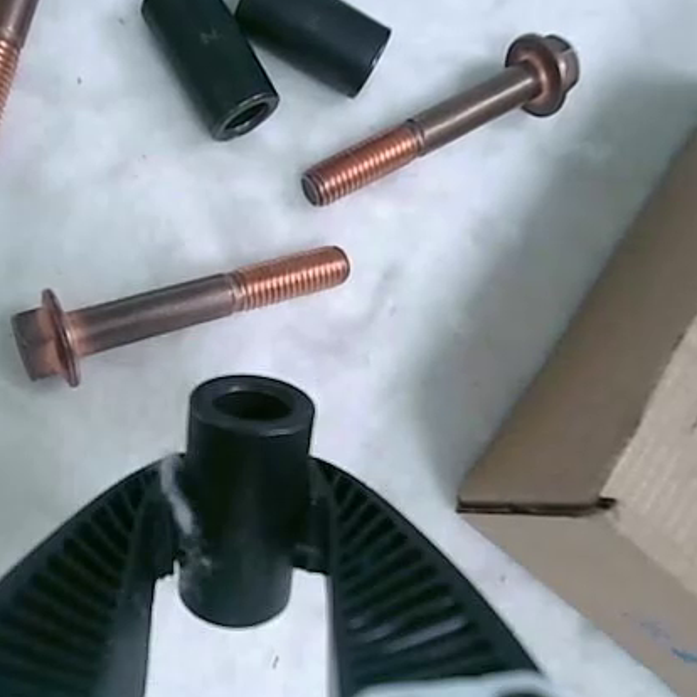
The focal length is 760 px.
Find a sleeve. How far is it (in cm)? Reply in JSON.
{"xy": [250, 453], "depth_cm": 11.0}
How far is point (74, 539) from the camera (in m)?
0.109
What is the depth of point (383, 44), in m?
0.174
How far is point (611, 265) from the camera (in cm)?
19.8
